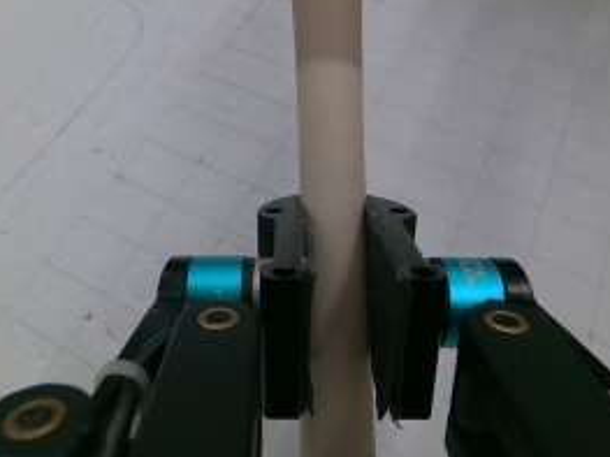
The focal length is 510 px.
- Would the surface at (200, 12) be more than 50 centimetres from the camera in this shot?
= no
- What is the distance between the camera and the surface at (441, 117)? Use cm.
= 20.2
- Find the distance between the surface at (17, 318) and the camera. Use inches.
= 6.1
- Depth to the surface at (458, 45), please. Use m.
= 0.223
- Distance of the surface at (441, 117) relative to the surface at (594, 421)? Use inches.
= 6.5
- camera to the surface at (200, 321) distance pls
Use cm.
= 7.0
